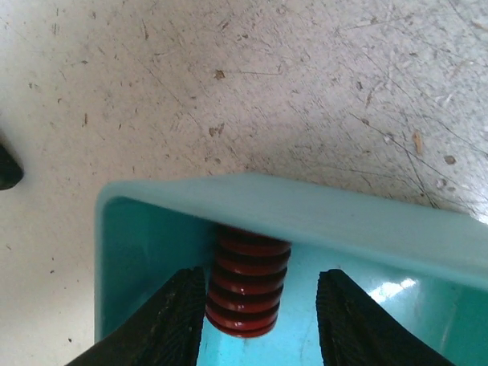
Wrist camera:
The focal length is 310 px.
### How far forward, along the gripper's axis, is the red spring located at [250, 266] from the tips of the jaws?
6 mm

